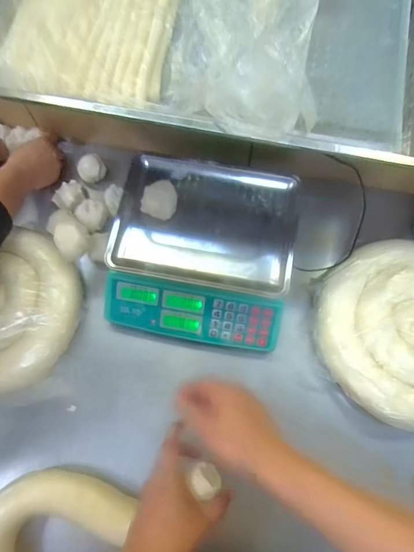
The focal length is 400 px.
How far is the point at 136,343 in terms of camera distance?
0.667 metres

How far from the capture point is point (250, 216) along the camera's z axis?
2.038 feet

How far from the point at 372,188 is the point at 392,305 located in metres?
0.224

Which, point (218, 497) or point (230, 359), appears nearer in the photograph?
point (218, 497)

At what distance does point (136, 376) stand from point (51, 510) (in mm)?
214

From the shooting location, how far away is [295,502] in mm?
340

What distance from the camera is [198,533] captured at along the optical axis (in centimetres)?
46.5

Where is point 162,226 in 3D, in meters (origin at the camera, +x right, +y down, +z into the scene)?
(-0.069, -0.077, 0.622)

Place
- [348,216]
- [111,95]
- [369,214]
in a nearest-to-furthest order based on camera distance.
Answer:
[111,95] < [369,214] < [348,216]

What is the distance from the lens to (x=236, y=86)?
1.574ft

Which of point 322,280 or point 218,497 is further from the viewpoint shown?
point 322,280

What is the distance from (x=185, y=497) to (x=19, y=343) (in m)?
0.336

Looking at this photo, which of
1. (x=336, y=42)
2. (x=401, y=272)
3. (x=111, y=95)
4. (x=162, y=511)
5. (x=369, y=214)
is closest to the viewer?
(x=162, y=511)

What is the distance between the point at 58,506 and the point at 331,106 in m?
0.633

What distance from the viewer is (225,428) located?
0.412 meters

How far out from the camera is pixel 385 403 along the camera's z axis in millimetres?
576

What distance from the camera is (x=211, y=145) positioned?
810mm

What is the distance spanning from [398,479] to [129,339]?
0.475 m

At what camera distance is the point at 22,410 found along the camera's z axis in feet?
2.003

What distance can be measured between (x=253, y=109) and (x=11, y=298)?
46.6cm

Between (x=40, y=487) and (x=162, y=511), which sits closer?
(x=162, y=511)

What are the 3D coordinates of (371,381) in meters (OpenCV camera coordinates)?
(0.240, 0.153, 0.585)

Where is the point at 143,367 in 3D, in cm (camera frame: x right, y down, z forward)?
(-10.5, 15.1, 66.3)
